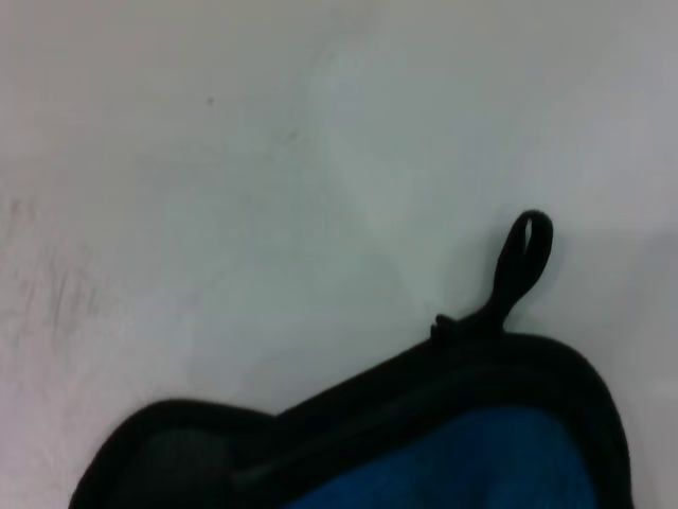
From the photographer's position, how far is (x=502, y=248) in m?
0.21

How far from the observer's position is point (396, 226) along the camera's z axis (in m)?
0.21

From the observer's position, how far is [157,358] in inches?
7.62

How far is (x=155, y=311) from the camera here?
197 mm

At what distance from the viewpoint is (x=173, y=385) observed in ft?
0.63

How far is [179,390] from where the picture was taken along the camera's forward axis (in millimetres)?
192

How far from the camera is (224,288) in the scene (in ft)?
0.66

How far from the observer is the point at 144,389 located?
191 mm

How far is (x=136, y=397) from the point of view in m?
0.19
